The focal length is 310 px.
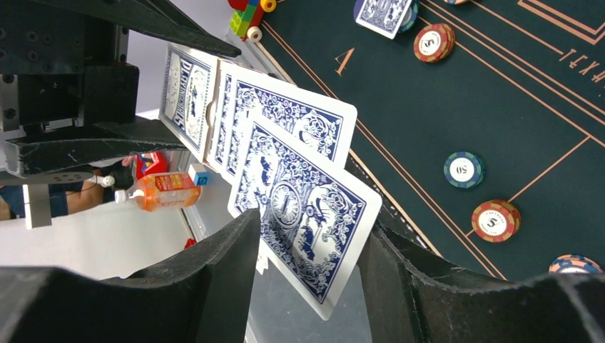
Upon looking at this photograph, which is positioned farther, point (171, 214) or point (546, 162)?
point (171, 214)

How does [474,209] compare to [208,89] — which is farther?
[474,209]

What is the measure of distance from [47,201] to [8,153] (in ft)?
3.74

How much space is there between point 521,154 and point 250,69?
285 mm

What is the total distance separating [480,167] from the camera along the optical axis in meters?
0.33

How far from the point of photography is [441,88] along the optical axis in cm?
35.9

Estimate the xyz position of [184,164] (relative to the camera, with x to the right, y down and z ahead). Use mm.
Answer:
(-390, -35, 974)

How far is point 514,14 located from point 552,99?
92 mm

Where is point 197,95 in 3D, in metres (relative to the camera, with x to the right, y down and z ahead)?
(-0.070, -0.051, 0.195)

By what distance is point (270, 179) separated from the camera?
0.15 meters

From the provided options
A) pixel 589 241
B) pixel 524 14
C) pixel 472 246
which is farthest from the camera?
pixel 472 246

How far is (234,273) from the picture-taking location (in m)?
0.10

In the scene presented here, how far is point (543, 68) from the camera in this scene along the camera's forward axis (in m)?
0.29

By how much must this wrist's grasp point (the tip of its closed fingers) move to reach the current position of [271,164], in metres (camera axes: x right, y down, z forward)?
(-0.016, -0.031, 0.002)

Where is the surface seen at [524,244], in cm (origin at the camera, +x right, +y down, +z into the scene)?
(22.0, 7.0, 31.1)

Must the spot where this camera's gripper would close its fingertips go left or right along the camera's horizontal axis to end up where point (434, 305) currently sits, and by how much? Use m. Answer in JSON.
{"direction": "right", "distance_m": 0.025}

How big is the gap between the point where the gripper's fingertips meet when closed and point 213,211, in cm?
71.7

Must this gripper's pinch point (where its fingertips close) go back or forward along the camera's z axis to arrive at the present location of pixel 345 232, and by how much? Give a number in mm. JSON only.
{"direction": "back", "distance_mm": 28}

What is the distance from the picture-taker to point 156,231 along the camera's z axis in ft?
8.72

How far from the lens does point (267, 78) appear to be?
149 mm

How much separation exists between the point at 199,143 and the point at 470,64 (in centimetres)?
29.8

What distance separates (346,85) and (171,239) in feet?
8.64

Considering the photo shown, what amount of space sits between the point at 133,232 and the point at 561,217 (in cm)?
285.9

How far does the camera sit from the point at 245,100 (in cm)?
16.3

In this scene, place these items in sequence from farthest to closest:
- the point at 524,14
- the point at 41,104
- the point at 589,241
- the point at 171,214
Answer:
the point at 171,214 → the point at 524,14 → the point at 589,241 → the point at 41,104

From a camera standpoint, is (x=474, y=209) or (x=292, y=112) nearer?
(x=292, y=112)

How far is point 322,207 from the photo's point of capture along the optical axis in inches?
5.04
